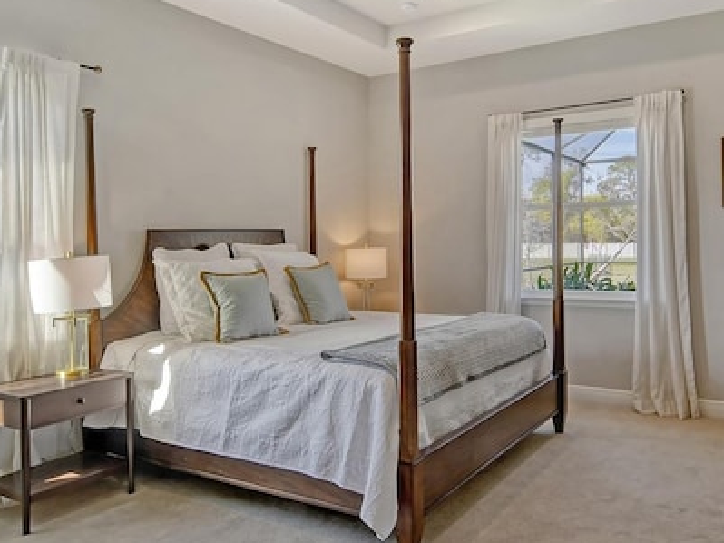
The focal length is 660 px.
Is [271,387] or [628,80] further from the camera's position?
[628,80]

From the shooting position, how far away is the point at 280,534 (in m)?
2.88

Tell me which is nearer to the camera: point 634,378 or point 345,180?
point 634,378

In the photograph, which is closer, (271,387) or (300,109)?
(271,387)

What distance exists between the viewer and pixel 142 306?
3999 mm

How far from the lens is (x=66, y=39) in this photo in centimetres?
367

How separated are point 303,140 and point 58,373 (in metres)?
2.69

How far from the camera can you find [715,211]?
4362 millimetres

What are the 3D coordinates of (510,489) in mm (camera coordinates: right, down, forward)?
(745, 1082, 3280)

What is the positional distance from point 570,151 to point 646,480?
2665 mm

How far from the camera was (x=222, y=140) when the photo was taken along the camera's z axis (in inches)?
182

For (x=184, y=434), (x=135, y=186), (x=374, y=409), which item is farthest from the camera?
(x=135, y=186)

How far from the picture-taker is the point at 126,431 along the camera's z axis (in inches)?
139

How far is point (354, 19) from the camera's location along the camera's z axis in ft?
15.8

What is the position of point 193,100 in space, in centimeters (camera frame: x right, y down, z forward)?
(-111, -114, 440)

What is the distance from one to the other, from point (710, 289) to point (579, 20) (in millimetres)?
2079

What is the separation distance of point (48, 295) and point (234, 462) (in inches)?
46.0

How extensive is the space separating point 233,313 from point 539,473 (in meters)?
1.84

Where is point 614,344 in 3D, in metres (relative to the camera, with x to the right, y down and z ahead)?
(1.91, 0.55, 4.87)

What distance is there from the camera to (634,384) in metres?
4.65

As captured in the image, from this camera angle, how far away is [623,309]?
190 inches

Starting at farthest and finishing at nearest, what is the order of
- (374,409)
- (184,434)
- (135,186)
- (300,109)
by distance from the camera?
1. (300,109)
2. (135,186)
3. (184,434)
4. (374,409)

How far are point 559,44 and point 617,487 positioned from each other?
330 centimetres
